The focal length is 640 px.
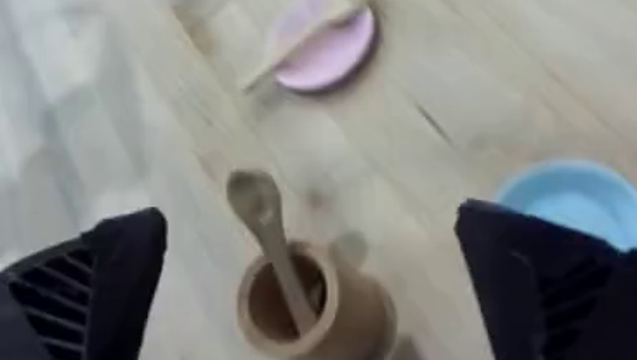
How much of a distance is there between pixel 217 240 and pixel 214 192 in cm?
3.6

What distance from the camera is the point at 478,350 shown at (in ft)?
1.039

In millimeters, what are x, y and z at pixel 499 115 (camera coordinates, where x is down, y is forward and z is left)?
(-36, 357, -101)

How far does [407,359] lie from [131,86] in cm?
31.8

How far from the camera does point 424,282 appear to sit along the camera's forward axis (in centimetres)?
34.2

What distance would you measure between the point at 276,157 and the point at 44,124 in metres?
0.251

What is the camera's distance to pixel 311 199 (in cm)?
39.4

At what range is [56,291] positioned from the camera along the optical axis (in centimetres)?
15.5

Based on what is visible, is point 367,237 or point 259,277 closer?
point 259,277

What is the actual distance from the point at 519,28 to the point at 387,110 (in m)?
0.090

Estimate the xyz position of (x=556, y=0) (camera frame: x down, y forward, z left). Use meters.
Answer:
(-0.103, 0.367, -0.137)

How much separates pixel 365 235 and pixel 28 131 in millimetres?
347

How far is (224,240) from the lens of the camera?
41.2 cm

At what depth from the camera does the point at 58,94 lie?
55.6 cm

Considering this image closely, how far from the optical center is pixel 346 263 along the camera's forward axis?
1.086 ft

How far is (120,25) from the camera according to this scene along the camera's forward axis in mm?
554

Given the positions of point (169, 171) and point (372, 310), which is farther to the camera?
point (169, 171)

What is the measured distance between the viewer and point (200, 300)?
404 millimetres

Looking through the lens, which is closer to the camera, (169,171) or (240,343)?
(240,343)

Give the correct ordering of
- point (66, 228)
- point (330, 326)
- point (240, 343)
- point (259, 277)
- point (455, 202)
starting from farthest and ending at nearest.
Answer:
1. point (66, 228)
2. point (240, 343)
3. point (455, 202)
4. point (259, 277)
5. point (330, 326)

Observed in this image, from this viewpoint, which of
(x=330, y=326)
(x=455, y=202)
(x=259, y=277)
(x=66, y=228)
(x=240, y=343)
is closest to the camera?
(x=330, y=326)

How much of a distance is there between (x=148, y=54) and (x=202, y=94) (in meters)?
0.082

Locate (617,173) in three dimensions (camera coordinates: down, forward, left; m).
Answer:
(-0.003, 0.316, -0.147)
